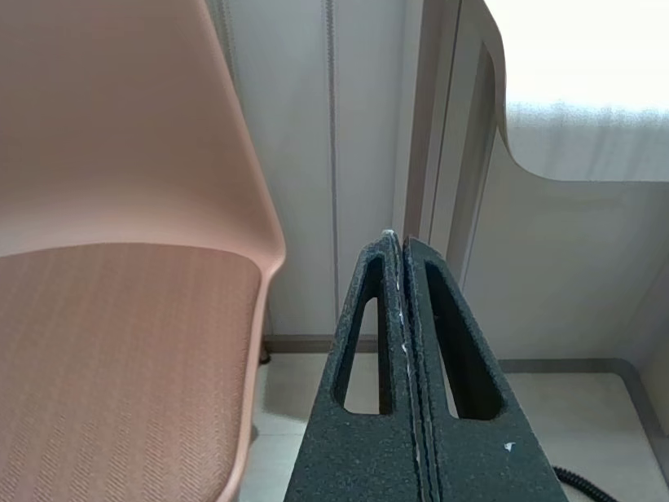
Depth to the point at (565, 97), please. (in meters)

roughly 0.258 meters

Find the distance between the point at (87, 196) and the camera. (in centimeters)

roughly 60.3 centimeters

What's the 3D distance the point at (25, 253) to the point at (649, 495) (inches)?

roughly 40.9 inches

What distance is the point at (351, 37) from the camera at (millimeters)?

roughly 653 millimeters

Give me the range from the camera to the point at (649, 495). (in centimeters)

roughly 89.4 centimeters

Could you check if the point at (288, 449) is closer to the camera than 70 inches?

yes

